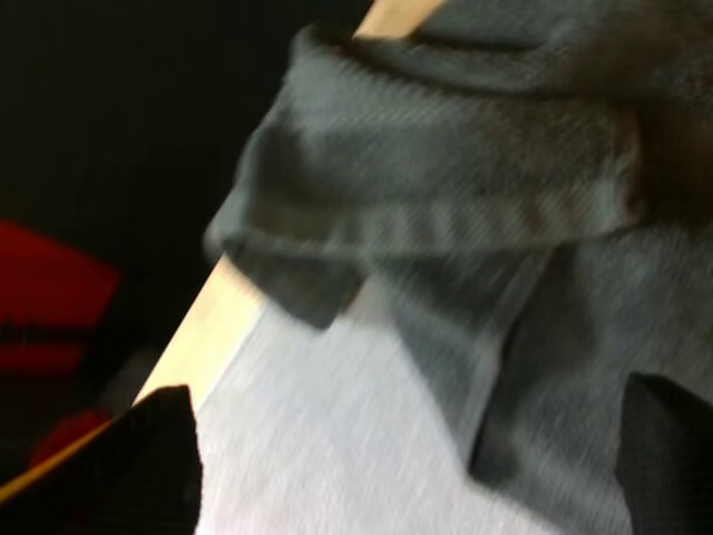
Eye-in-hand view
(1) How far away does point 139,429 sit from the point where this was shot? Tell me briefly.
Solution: Looking through the camera, point 139,429 is about 90 millimetres away.
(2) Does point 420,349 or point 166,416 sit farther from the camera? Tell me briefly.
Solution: Between point 420,349 and point 166,416, the object deeper in the scene is point 420,349.
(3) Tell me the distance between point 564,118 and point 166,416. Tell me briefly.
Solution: Point 564,118 and point 166,416 sit about 159 millimetres from each other.
